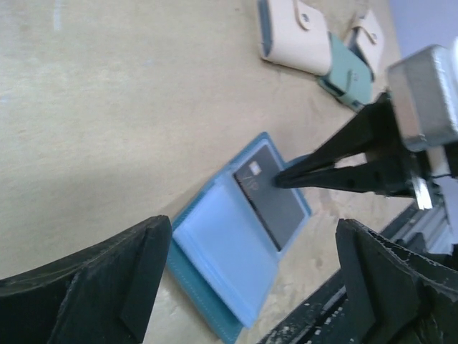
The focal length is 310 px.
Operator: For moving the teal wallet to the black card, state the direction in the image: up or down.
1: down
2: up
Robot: 1
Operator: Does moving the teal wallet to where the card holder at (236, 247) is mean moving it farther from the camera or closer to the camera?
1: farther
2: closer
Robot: 2
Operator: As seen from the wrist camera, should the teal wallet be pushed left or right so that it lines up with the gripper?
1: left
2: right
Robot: 1
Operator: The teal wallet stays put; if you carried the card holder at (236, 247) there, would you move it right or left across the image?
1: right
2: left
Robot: 1
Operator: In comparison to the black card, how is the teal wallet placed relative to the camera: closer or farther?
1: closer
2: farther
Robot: 2
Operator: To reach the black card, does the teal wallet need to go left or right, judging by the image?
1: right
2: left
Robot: 2
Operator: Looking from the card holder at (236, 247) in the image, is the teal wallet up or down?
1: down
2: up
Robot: 2
